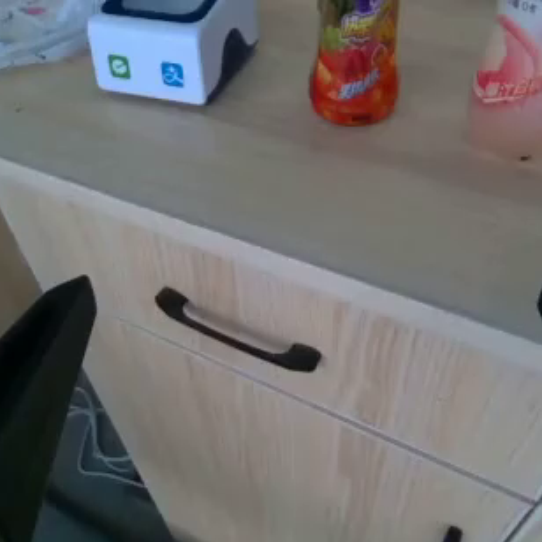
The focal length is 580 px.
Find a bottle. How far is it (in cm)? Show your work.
Position in the image: (354, 81)
Edges: (315, 62), (395, 62)
Span in pixels = 395 - 315 = 80 px
Physical span ~ 5.3 cm
Distance = focal length * physical span / span in pixels = 580 * 5.3 / 80 = 38.4 cm
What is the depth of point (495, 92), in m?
0.35
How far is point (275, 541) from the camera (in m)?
0.89
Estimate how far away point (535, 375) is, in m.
0.30
